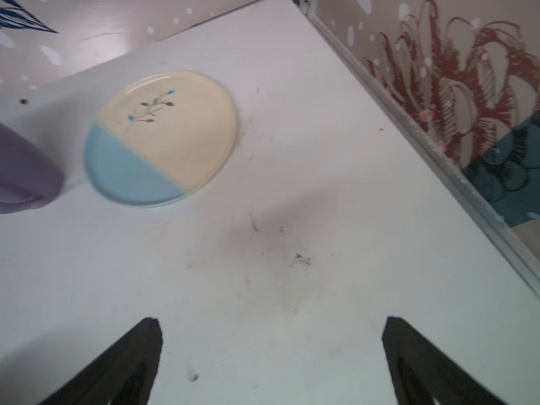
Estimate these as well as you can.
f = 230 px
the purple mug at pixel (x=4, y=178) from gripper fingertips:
31.8 centimeters
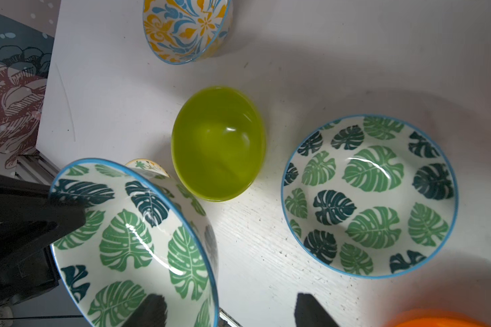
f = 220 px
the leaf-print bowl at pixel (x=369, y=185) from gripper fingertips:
16.7 centimeters
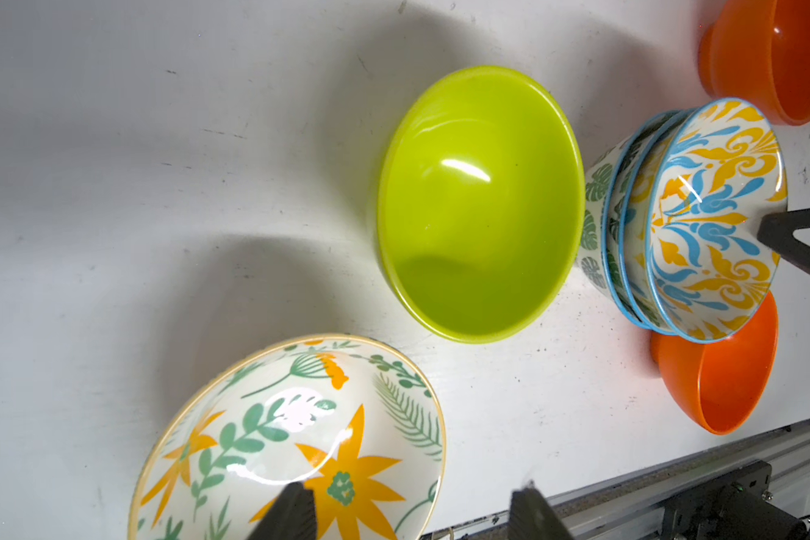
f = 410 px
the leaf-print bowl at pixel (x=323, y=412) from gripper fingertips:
12.3 centimeters
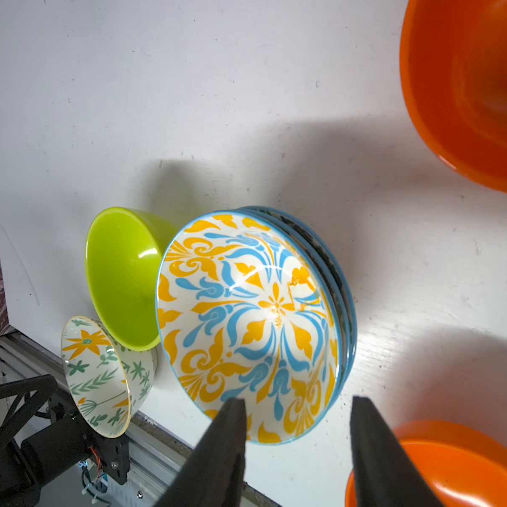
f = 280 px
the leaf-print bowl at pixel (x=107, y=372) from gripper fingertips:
32.1 centimeters
